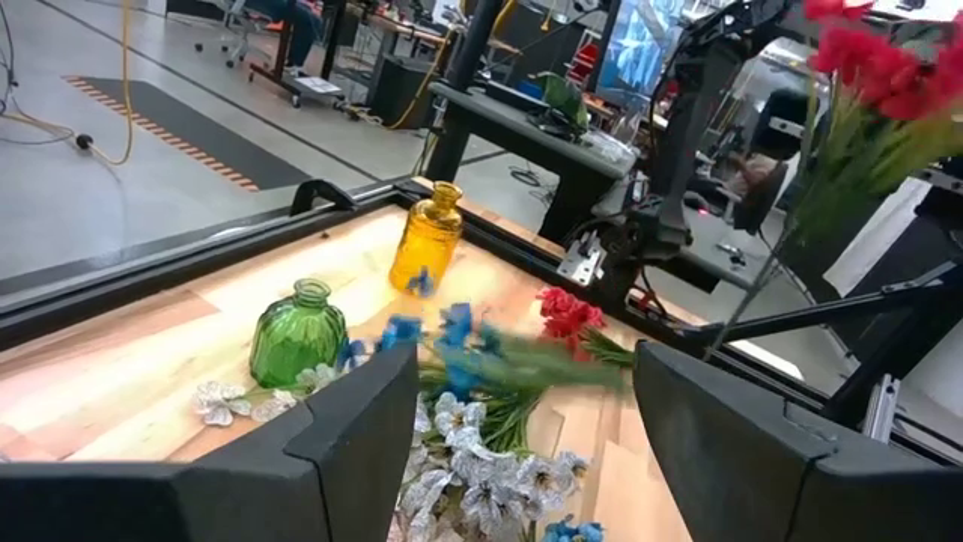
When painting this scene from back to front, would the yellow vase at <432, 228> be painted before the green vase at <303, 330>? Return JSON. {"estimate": "yes"}
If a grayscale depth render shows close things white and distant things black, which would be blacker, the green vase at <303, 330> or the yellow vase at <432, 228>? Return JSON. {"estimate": "the yellow vase"}
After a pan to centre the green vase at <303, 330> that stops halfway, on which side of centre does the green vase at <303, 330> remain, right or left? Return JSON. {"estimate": "left"}
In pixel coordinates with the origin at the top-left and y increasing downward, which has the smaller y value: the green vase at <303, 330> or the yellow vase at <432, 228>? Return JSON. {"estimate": "the yellow vase"}
